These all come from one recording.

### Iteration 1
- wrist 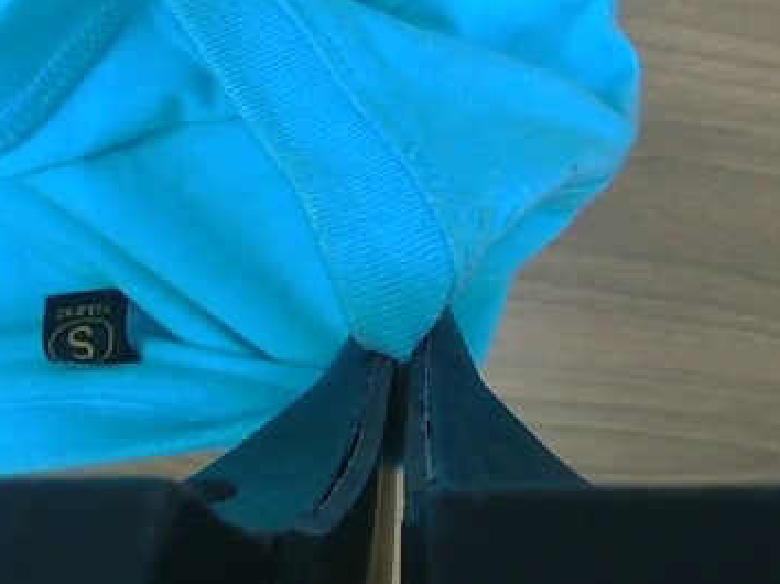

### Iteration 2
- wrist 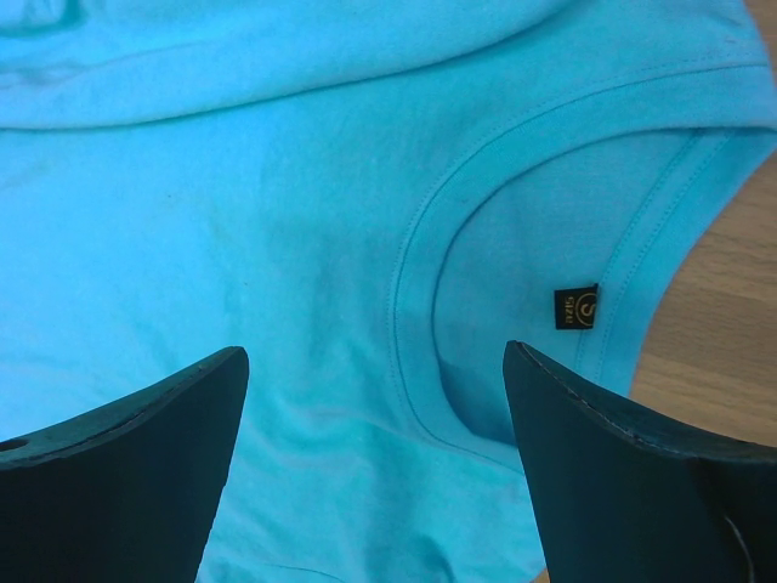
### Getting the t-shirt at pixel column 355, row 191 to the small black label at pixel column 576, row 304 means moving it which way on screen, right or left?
right

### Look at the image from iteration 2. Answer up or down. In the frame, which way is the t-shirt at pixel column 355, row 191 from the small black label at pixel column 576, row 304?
up

